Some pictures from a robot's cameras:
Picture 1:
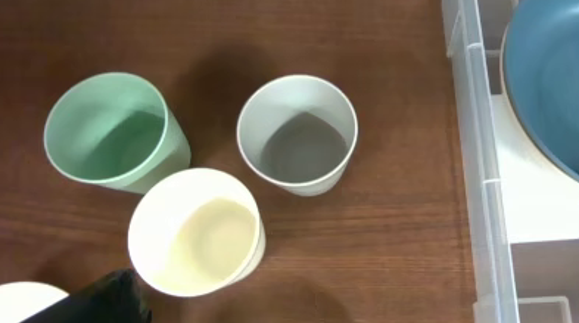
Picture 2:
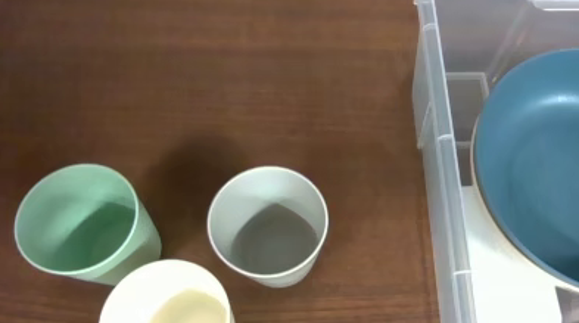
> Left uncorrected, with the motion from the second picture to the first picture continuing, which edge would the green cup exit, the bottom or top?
Top.
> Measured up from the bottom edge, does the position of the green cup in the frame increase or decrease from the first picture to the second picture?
Decrease.
